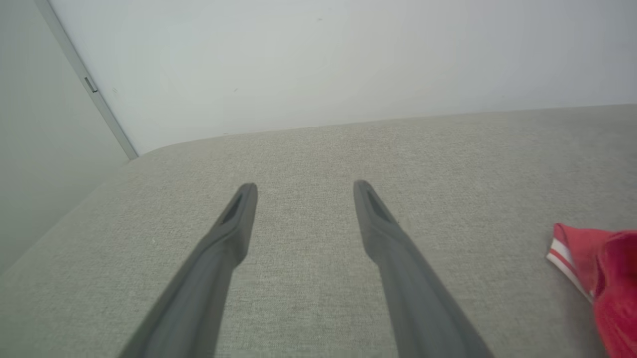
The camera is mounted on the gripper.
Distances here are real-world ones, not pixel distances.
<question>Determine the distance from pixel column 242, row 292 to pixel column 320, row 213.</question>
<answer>9.6cm</answer>
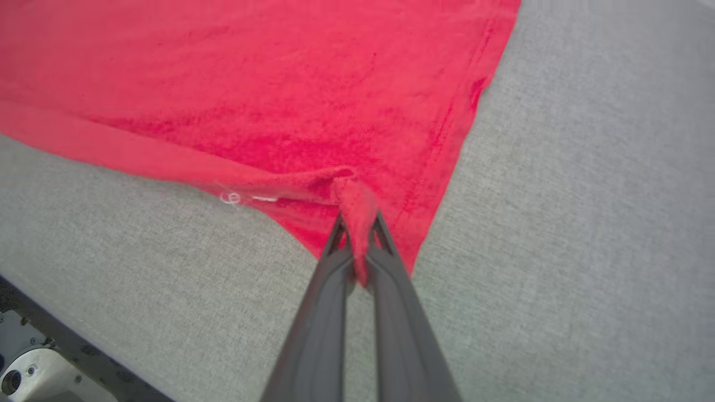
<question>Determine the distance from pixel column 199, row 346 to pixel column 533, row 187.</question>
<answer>20.1cm</answer>
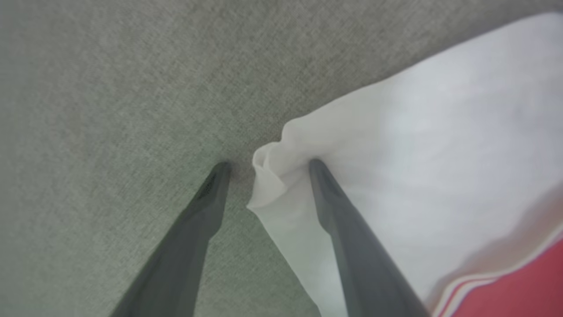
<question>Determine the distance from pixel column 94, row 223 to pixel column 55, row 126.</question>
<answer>4.5cm</answer>
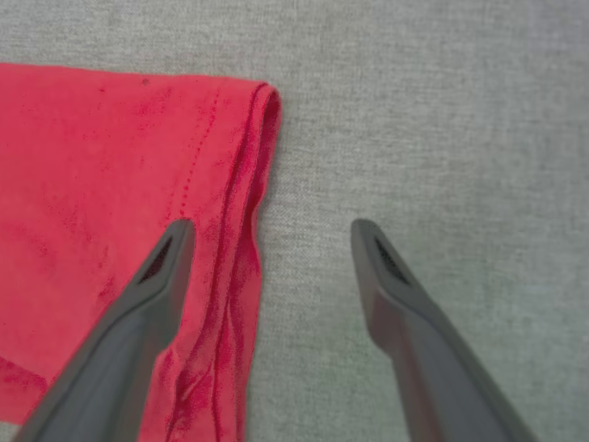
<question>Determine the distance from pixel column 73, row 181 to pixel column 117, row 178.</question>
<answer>1.8cm</answer>
